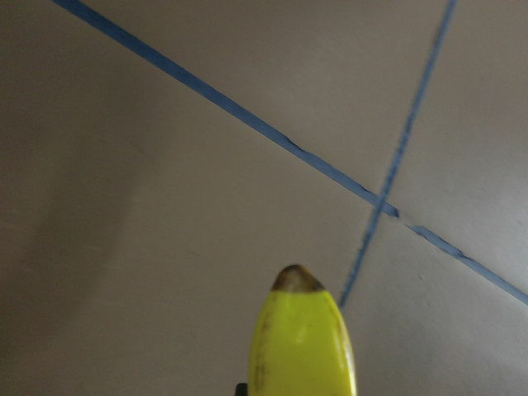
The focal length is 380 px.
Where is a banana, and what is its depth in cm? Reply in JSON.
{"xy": [301, 356], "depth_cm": 11.7}
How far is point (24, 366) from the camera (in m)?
0.248
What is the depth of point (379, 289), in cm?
39.0
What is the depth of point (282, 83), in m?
0.328
